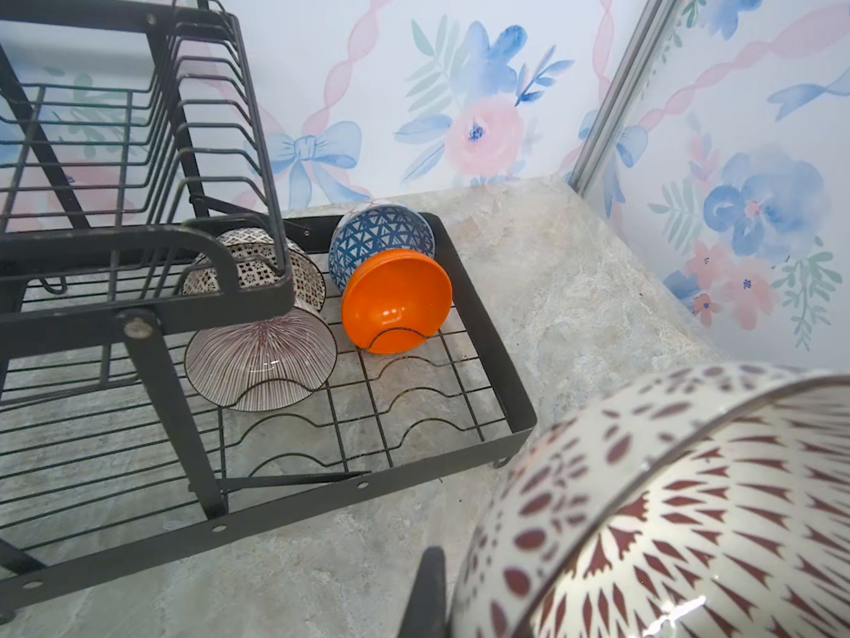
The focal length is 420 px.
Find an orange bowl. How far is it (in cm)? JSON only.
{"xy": [397, 291], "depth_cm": 43.4}
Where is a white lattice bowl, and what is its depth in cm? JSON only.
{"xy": [709, 544], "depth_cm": 12.4}
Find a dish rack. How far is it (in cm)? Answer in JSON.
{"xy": [10, 508], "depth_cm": 30.6}
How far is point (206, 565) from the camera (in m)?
0.315
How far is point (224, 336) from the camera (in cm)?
36.7
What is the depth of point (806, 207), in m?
0.541
